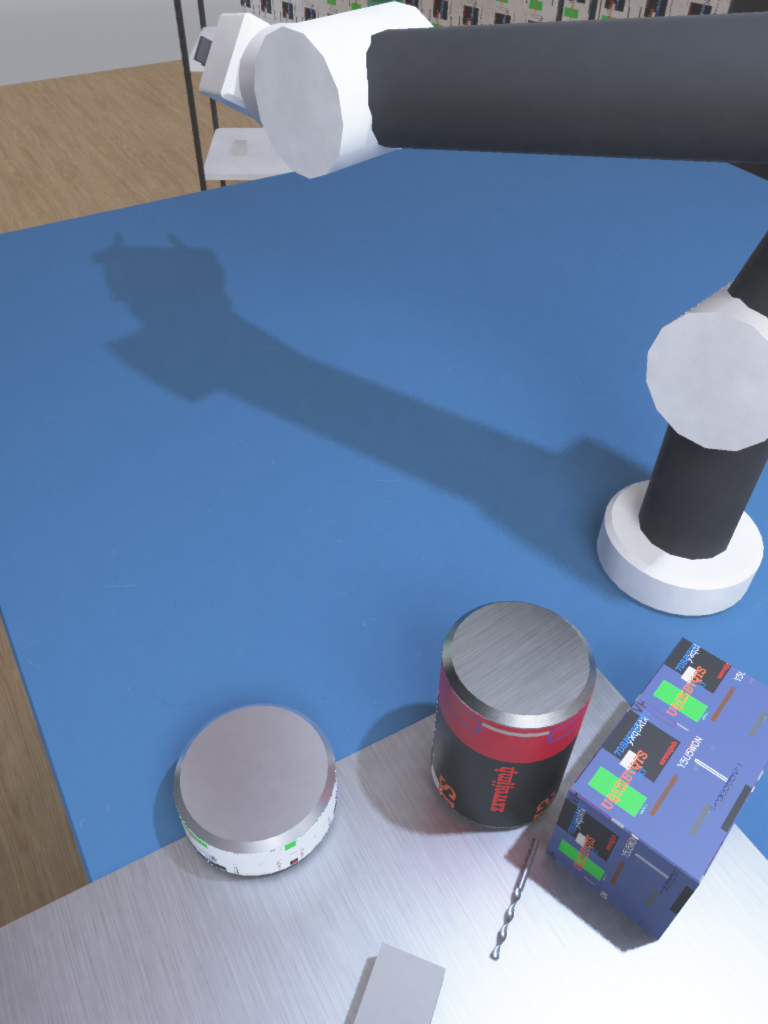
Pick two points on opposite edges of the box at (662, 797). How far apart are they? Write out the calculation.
Real span ≈ 13.6 cm
Opposite edges: (595, 890), (751, 677)
Span in pixels = √((751 - 595)² + (890 - 677)²) = 264 px
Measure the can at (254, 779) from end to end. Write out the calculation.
Real span ≈ 8.8 cm
Opposite edges: (231, 709), (284, 868)
Span in pixels = √((284 - 231)² + (868 - 709)²) = 168 px
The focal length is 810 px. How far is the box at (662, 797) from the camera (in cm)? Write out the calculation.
Depth = focal length · real span / span in pixels = 810 · 13.6 / 264 = 41.7 cm
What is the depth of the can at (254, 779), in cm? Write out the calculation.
Depth = focal length · real span / span in pixels = 810 · 8.8 / 168 = 42.4 cm
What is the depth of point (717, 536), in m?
0.52
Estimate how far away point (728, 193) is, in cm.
104.9
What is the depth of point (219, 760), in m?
0.43
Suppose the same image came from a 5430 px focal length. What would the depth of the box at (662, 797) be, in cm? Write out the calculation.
Depth = focal length · real span / span in pixels = 5430 · 13.6 / 264 = 279.7 cm
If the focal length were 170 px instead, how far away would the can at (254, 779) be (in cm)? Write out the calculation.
Depth = focal length · real span / span in pixels = 170 · 8.8 / 168 = 8.9 cm
